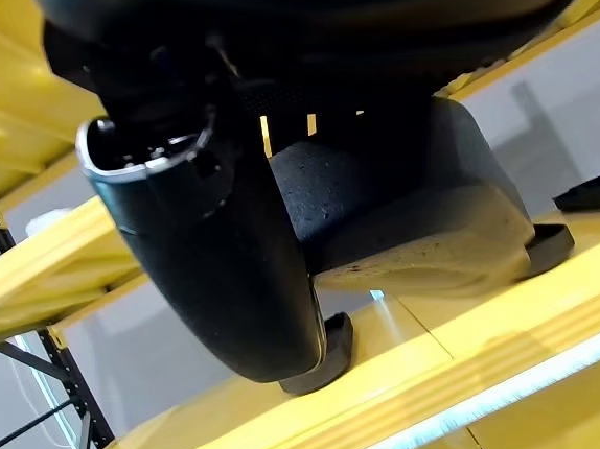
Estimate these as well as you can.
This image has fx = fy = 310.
Of the spot at (389, 274) and the spot at (263, 207), the camera is closer to the spot at (263, 207).
Measured from the camera, the spot at (240, 313) is 6.7 centimetres away.
From the lens, the spot at (289, 160) is about 9.0 centimetres away.
As the crow flies, the spot at (263, 207) to the spot at (364, 241) is 3.1 centimetres.
The spot at (296, 311) appears at a camera distance of 7.4 centimetres.
Relative to the camera, the spot at (364, 241) sits at a depth of 8.0 centimetres.
Looking through the camera, the spot at (299, 161) is about 8.8 centimetres away.
